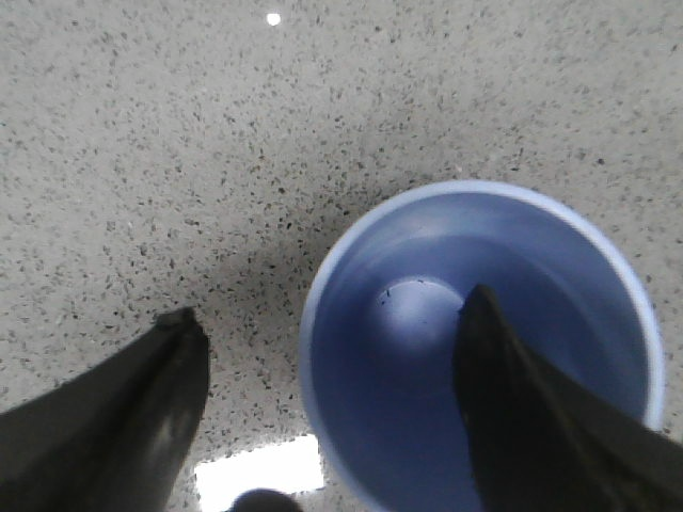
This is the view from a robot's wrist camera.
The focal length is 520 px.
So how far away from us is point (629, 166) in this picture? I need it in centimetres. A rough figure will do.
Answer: about 23 centimetres
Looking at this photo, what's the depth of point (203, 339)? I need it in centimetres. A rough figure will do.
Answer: about 11 centimetres
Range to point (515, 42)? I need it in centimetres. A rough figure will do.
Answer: about 24 centimetres
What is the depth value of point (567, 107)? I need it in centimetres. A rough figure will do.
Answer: about 23 centimetres
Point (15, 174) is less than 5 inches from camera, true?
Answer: no
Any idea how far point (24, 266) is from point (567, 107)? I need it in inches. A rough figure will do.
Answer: about 10 inches
